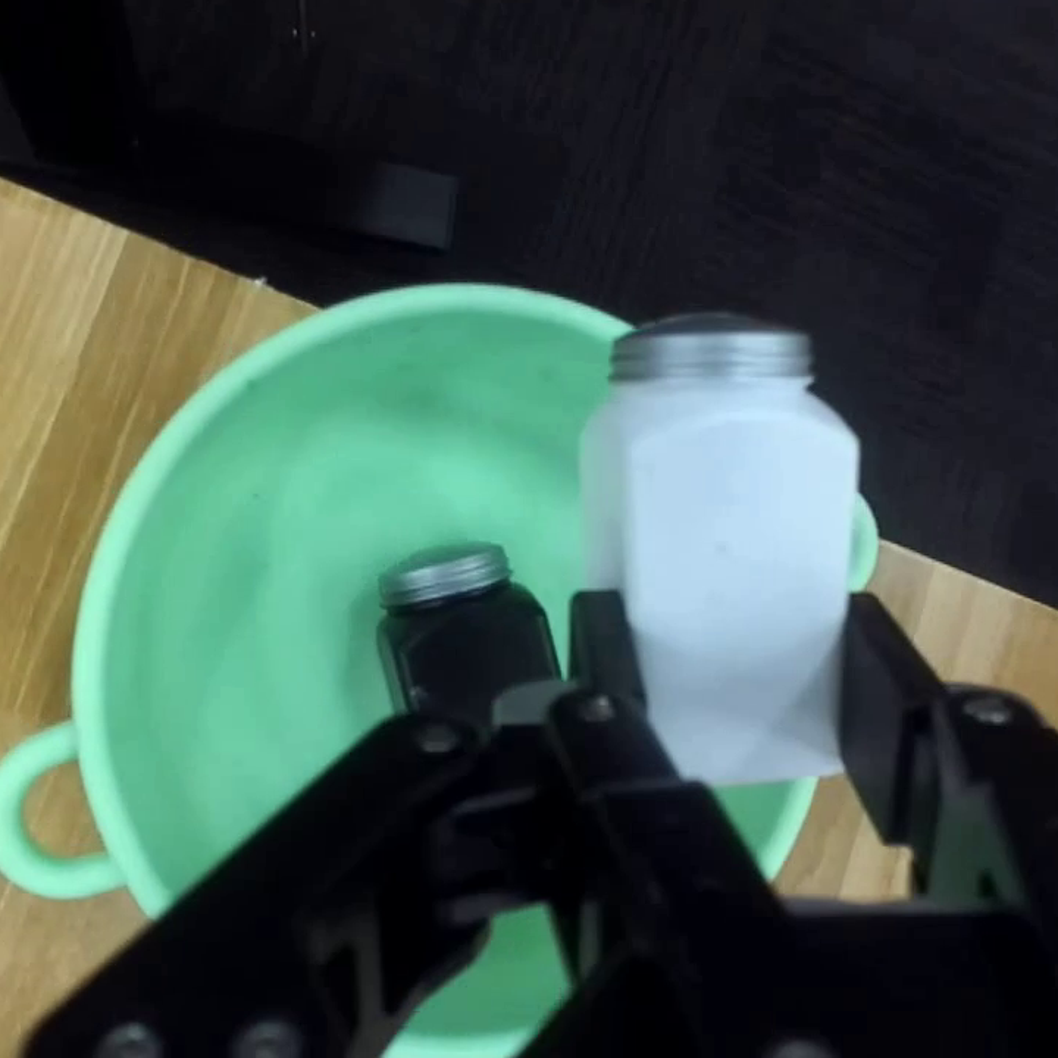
The white seasoning bottle at (717, 445) stays where it is. Does the black bottle at (462, 637) need to be moved left or right to reach it?
right
Which vertical direction in the image is the handle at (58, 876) from the black bottle at (462, 637)? Answer up or down.
down
What horizontal direction, left or right, takes the white seasoning bottle at (717, 445) to the handle in this picture?
left
Tell me whether the white seasoning bottle at (717, 445) needs to go down or up in the image to reach the black bottle at (462, 637).
down
if the fingers only open to 60 millimetres, is the white seasoning bottle at (717, 445) narrow enough for them?
yes
With the black bottle at (462, 637) as the destination, does the white seasoning bottle at (717, 445) travel closer to the camera or farther from the camera?
farther
